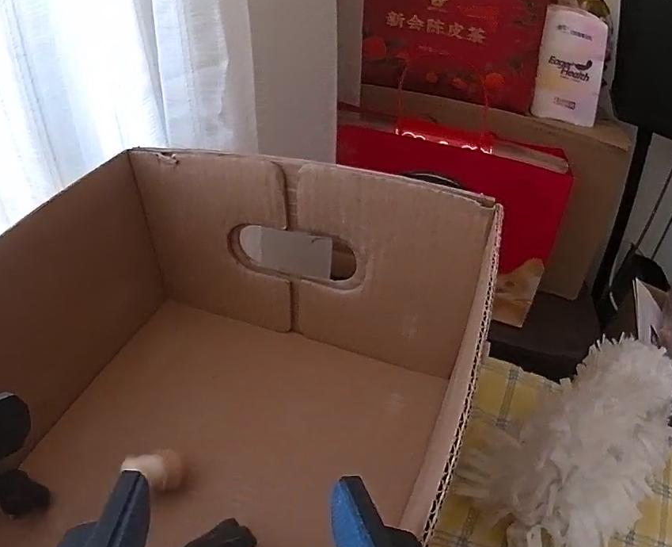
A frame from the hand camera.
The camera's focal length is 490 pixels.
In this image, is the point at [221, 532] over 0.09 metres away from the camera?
Yes
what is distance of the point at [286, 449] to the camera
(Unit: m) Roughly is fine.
0.29 metres
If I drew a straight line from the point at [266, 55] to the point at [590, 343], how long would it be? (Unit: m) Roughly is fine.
0.59 metres
